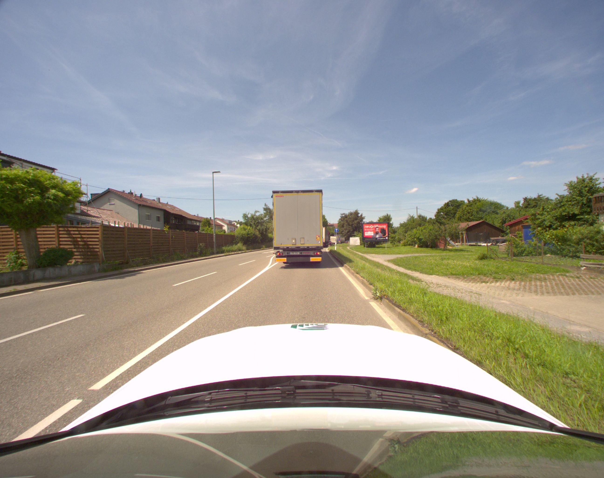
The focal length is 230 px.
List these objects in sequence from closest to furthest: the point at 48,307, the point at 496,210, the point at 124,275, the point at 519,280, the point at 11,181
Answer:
1. the point at 48,307
2. the point at 11,181
3. the point at 519,280
4. the point at 124,275
5. the point at 496,210

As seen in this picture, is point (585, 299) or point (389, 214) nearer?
point (585, 299)

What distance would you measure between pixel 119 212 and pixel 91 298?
39434 mm

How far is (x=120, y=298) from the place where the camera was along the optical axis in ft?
19.8

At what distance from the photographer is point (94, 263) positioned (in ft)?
33.5

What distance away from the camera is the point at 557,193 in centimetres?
2153

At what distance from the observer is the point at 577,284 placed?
857cm

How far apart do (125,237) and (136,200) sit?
32.8 m

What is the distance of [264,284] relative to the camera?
7.76 m

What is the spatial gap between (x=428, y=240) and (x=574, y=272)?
65.9ft

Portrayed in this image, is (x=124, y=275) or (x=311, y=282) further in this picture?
(x=124, y=275)

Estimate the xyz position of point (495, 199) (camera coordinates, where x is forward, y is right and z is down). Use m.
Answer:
(53.96, 45.24, -9.05)

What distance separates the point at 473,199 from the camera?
5853cm

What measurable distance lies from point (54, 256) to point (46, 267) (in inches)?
25.6

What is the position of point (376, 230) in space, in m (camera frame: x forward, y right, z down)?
(33.29, 10.31, -1.09)

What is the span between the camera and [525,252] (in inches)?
689

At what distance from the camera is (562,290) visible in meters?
7.72

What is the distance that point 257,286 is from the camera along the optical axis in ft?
24.2

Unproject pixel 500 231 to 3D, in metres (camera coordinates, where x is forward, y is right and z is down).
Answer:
(42.54, 36.50, -1.19)

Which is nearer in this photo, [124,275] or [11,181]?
[11,181]

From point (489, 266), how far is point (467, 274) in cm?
323

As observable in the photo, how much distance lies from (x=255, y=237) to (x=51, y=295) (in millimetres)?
27460

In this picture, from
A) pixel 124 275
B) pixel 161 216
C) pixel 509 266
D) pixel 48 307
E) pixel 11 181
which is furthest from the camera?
pixel 161 216
